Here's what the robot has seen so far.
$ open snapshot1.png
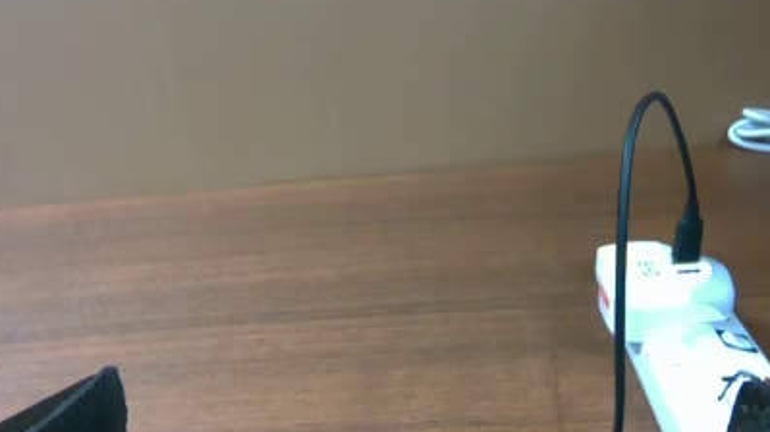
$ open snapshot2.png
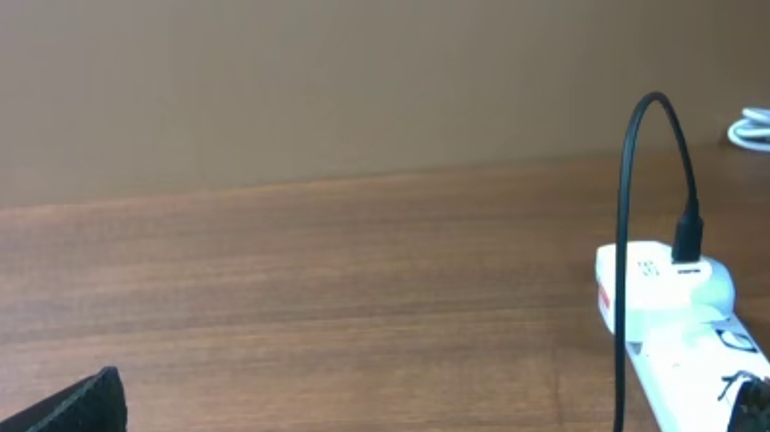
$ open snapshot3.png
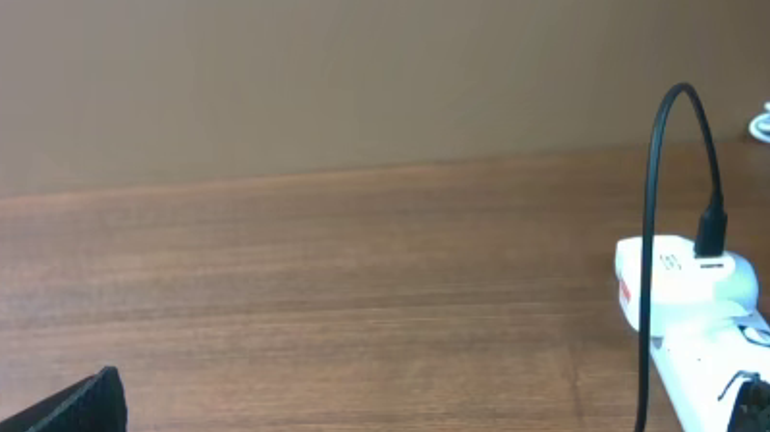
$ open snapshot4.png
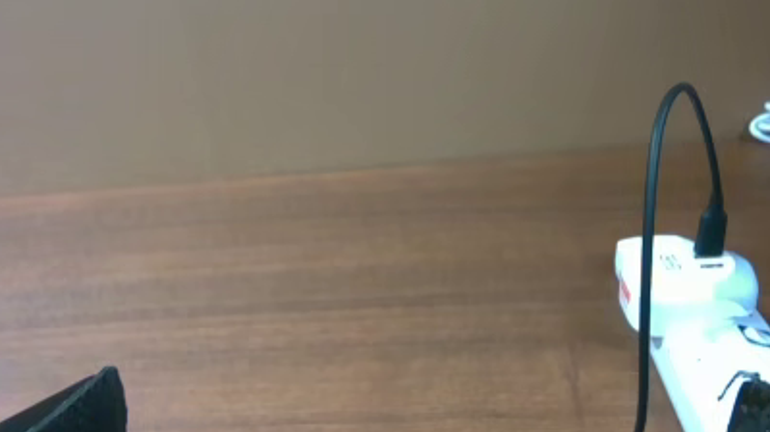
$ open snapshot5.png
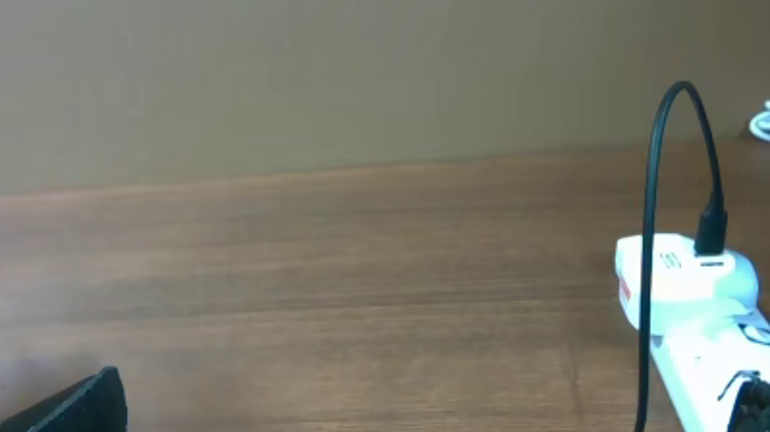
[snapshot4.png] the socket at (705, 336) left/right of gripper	right
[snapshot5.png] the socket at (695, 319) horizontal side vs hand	right
